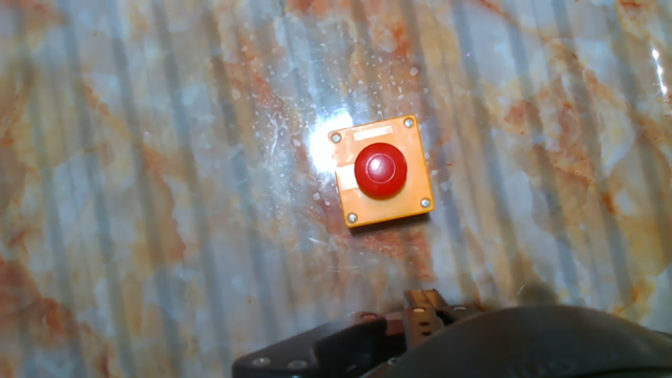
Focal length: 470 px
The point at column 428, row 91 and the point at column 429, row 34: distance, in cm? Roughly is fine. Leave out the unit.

5

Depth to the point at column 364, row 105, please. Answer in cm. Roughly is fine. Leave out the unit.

44

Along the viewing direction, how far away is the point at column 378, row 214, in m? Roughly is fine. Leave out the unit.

0.37

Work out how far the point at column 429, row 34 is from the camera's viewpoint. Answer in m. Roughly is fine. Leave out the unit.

0.44

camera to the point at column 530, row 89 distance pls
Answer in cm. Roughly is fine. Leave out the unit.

43

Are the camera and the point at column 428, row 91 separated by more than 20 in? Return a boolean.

False

